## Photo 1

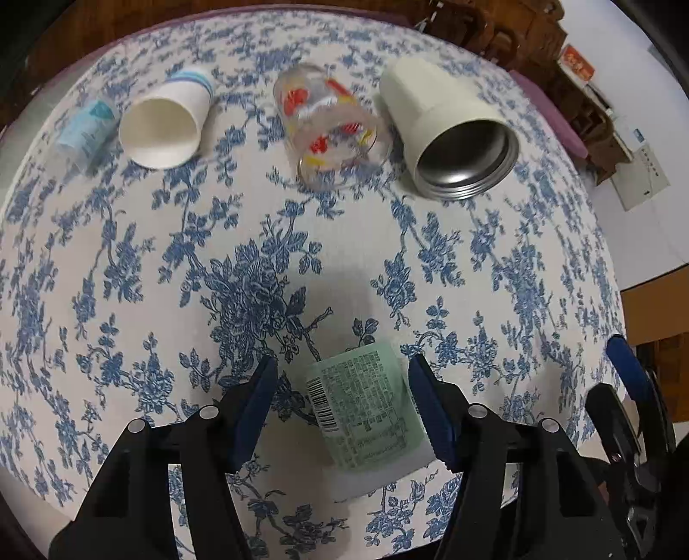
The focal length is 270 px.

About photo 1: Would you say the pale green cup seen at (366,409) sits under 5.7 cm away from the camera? no
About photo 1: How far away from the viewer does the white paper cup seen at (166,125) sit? 13.0 cm
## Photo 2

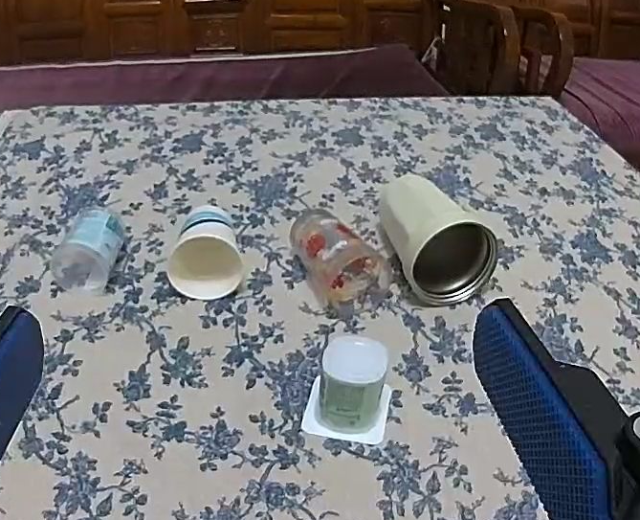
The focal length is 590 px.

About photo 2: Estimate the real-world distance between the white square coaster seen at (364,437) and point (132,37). 134.6 cm
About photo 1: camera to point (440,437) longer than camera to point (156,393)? no
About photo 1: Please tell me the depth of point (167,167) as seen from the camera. 16.1 cm
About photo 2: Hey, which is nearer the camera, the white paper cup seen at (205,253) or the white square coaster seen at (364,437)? the white square coaster
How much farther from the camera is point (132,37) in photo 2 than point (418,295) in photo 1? 126.1 cm
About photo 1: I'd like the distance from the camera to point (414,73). 15.9 cm
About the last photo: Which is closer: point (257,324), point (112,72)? point (257,324)
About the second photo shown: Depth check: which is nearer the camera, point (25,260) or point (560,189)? point (25,260)
